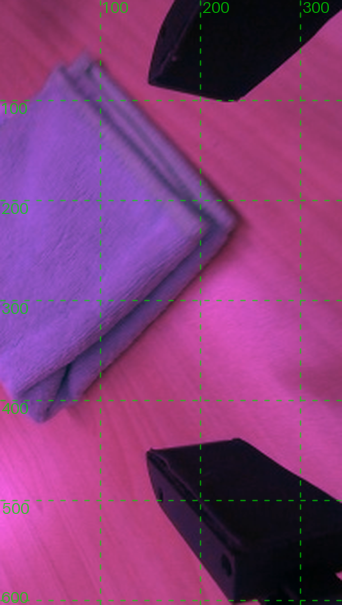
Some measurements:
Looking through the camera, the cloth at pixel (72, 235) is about 16.2 centimetres away.
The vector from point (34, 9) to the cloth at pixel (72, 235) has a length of 14.6 centimetres.
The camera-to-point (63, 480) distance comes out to 19.0 centimetres.
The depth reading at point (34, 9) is 21.0 centimetres.
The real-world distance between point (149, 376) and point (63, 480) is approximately 7.3 centimetres.
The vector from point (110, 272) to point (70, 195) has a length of 4.0 centimetres.
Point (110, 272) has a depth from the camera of 15.4 centimetres.
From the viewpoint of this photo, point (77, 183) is 16.3 centimetres away.
